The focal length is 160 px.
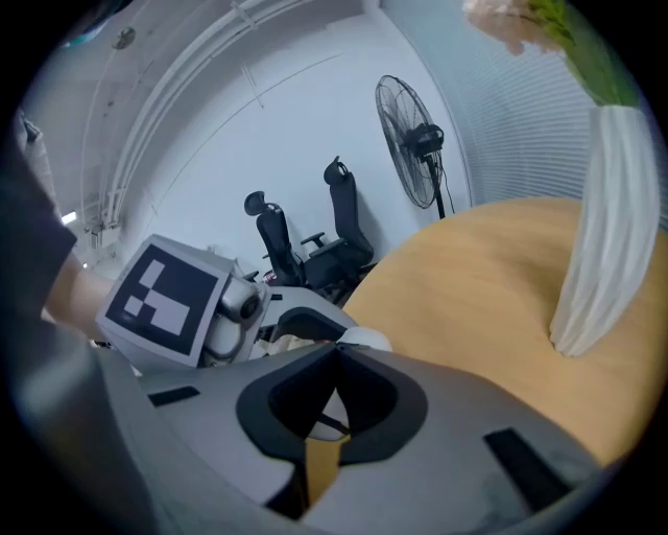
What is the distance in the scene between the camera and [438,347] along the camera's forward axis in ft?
0.493

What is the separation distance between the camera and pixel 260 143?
121.9 centimetres

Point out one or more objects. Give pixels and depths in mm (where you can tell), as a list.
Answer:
- standing fan [412,141]: 684 mm
- lid [367,338]

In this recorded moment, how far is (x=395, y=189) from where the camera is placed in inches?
50.97

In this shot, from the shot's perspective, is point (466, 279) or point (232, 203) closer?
point (466, 279)

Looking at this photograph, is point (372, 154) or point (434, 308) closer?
point (434, 308)

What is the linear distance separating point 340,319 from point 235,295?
0.099 m

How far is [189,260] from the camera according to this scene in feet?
0.252

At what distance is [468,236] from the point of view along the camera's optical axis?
29.8 cm

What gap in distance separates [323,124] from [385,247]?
129.6 centimetres

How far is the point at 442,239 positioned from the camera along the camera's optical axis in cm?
33.7

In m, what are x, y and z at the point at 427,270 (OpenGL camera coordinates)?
(0.175, -0.014, -0.274)

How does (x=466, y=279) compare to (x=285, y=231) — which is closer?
(x=466, y=279)

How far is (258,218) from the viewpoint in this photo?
3.332 ft

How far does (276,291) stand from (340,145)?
4.847 ft

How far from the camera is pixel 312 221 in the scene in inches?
60.11

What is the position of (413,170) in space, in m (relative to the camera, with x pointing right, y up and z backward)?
(0.508, 0.597, -0.873)

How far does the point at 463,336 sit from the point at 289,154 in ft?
5.437
